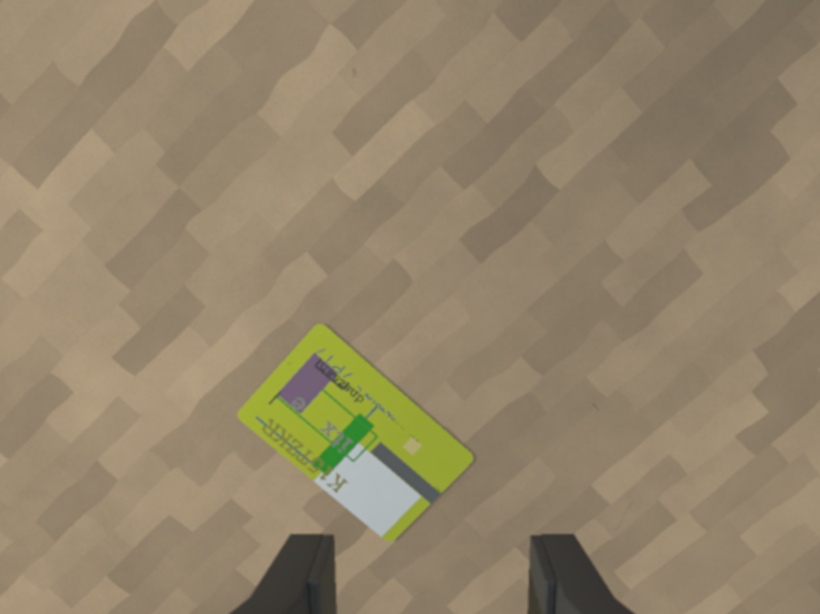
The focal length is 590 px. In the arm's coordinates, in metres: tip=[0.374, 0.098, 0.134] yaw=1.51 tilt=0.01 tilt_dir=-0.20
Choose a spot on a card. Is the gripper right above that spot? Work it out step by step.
Card: pixel (354, 433)
Where the gripper would land: (433, 401)
Gap right in the image ≈ -0.032 m
Gap up in the image ≈ -0.014 m
Image right, in the arm's axes = (cos(yaw), sin(yaw)) = (cos(1.51), sin(1.51)) = (0.061, 0.998)
Image up, in the arm's axes = (-sin(yaw), cos(yaw)) = (-0.998, 0.061)
Move = gap right · image right + gap up · image up = -0.032 · (0.061, 0.998) + (-0.014) · (-0.998, 0.061) = (0.012, -0.033) m
Goal = tip + move = (0.374, 0.098) + (0.012, -0.033) = (0.386, 0.065) m
Length of the move = √(0.012² + (-0.033)²) = 0.035 m
Lined up (within 0.02 m)? 0.035 ≥ 0.02, so no
